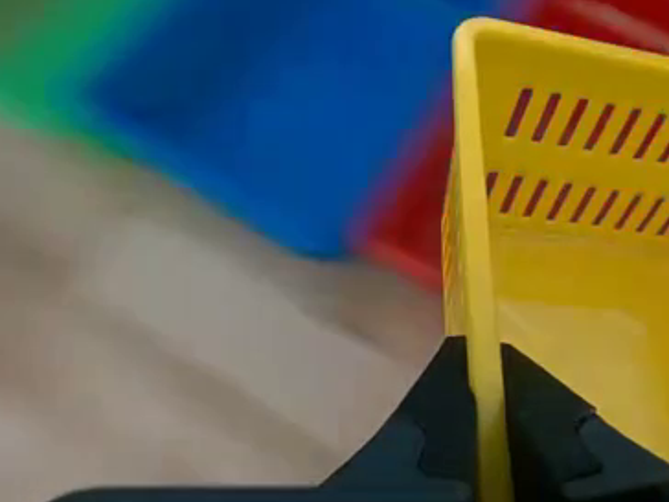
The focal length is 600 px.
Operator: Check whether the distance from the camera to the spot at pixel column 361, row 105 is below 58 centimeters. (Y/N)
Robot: Y
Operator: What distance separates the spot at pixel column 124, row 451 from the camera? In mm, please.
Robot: 260
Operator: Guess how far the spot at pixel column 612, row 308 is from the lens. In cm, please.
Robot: 18.1
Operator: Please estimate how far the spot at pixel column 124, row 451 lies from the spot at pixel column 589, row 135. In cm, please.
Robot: 22.0
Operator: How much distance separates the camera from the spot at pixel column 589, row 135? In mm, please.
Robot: 161
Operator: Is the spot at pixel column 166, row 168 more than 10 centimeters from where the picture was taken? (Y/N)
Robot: Y
